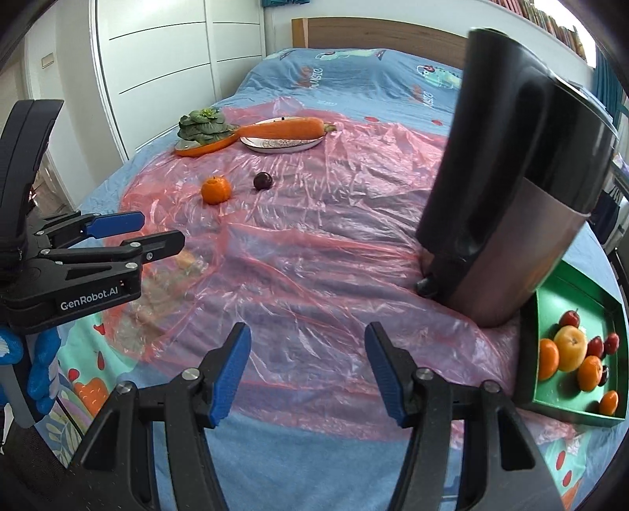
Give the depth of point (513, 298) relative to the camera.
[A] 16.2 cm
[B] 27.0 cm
[A]

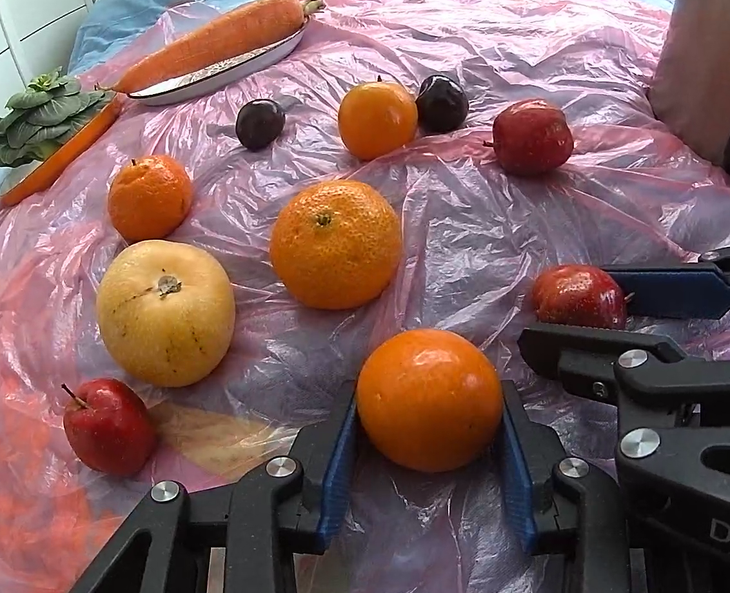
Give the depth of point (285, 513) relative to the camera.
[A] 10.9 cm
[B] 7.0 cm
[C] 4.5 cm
[B]

